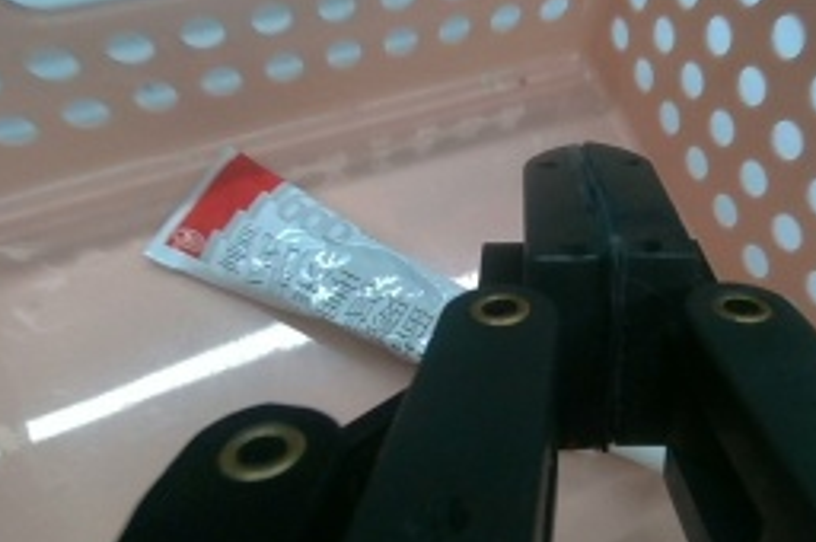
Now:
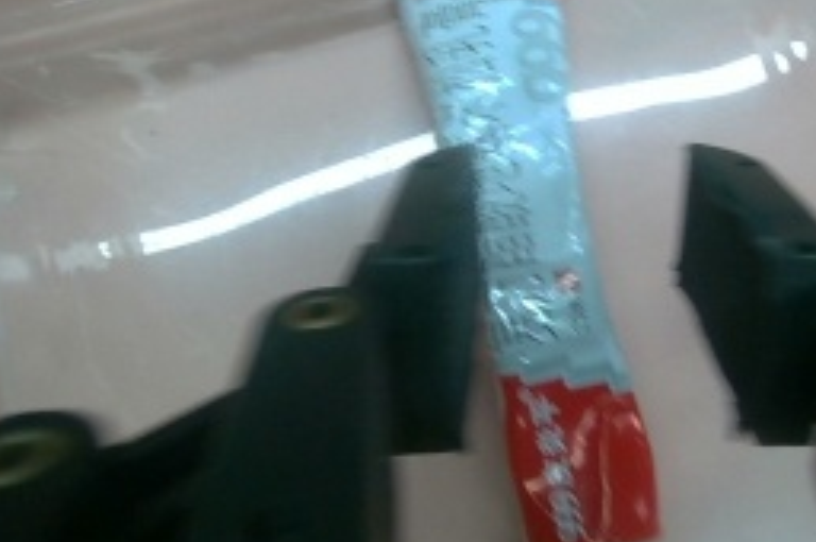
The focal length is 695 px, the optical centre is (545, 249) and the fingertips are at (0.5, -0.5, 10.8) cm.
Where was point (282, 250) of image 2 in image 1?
[149, 441]
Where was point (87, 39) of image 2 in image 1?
out of view
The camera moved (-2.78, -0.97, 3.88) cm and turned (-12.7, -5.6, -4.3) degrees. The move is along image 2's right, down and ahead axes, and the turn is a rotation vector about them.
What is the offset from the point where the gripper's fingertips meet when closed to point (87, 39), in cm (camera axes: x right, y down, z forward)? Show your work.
Same point in image 1: out of view, so can't triangulate
Depth by eye ≈ 12.8 cm
Right of the camera = (x − centre x) × depth ÷ focal length = (87 − 545) × 12.8 ÷ 695 = -8.4 cm
Down from the camera = (y − centre y) × depth ÷ focal length = (39 − 249) × 12.8 ÷ 695 = -3.9 cm
Offset = (right, down, depth) − fingertips = (-8.4, -3.9, 12.8) − (0.5, -0.5, 10.8) = (-8.9, -3.4, 2.0) cm
Between the fingers? no
